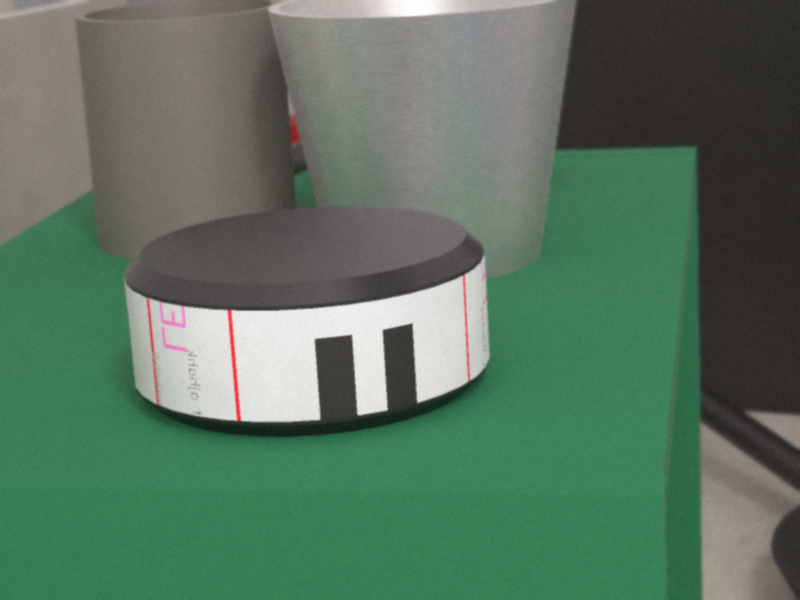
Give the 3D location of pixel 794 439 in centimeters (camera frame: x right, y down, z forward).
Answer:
(27.9, 9.9, 124.4)

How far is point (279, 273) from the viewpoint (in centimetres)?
38.7

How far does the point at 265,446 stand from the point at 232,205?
0.605 feet

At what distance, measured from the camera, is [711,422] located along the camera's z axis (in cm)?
112.6

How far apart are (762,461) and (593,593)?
0.76 meters

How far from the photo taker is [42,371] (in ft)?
1.47

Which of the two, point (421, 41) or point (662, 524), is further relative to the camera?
point (421, 41)

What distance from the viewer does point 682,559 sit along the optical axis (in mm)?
722

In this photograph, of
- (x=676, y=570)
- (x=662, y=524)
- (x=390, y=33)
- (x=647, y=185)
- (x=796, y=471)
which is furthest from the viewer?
(x=796, y=471)

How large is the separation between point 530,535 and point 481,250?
87mm

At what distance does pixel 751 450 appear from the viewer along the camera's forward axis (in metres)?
1.09

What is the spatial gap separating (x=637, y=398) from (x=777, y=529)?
610 millimetres

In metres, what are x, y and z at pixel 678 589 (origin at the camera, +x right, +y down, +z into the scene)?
(0.115, 0.119, 0.725)

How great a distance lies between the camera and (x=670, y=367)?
0.42m

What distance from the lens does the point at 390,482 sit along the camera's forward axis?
14.01 inches

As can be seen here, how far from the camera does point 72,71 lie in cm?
139.0

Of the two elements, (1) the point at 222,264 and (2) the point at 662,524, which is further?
(1) the point at 222,264
